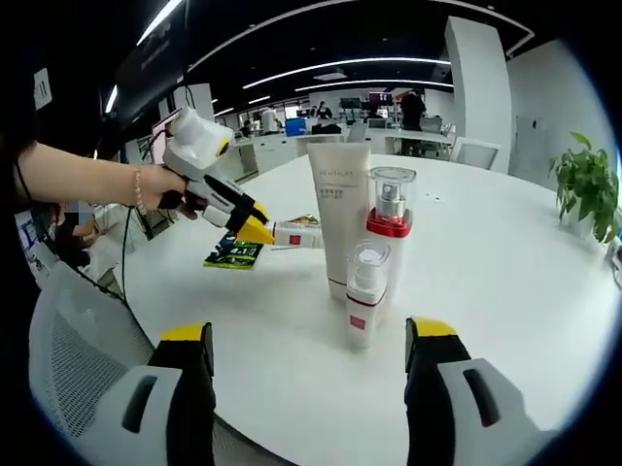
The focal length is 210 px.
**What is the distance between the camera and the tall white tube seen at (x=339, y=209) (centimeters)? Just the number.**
19.2

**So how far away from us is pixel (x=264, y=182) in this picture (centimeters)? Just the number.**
78.3

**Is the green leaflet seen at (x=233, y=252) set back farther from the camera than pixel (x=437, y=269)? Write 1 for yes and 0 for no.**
1

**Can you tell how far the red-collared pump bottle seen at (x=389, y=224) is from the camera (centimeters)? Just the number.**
15.6

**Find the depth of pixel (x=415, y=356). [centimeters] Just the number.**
7.4

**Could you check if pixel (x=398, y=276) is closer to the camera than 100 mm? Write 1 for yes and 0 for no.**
0

